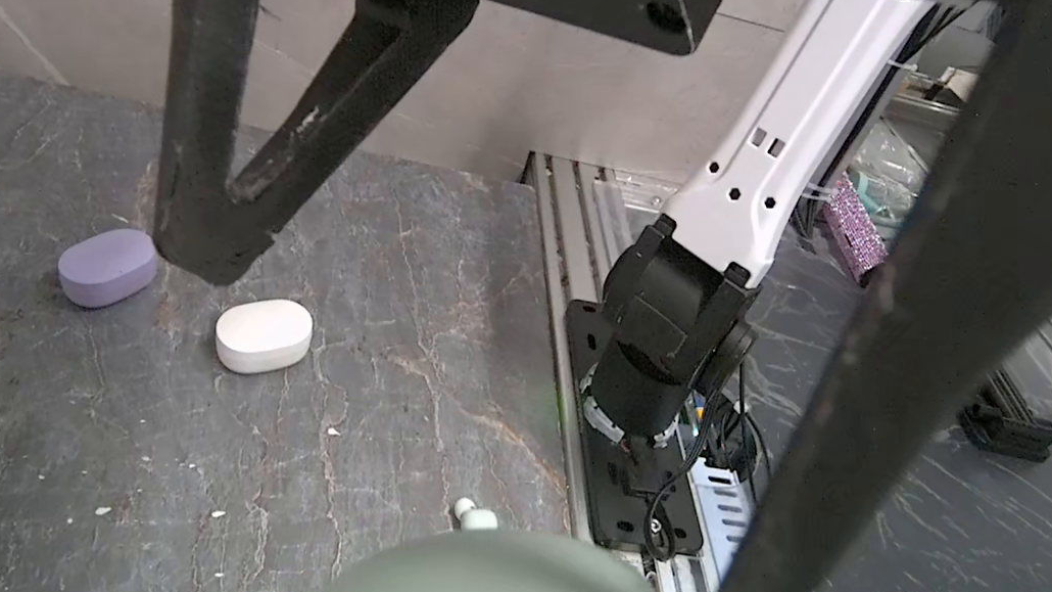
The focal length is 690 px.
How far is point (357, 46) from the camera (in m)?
0.133
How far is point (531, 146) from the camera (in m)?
0.723
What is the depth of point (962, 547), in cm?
48.5
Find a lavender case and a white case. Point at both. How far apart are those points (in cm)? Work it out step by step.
Lavender case: pixel (107, 268), depth ≈ 44.3 cm
White case: pixel (263, 334), depth ≈ 43.6 cm
Gap in the image plane ≈ 11.0 cm
Depth gap = 44.3 - 43.6 = 0.7 cm
Distance = sqrt(gap in the image plane^2 + depth gap^2) = sqrt(11.0^2 + 0.7^2) = 11.0 cm
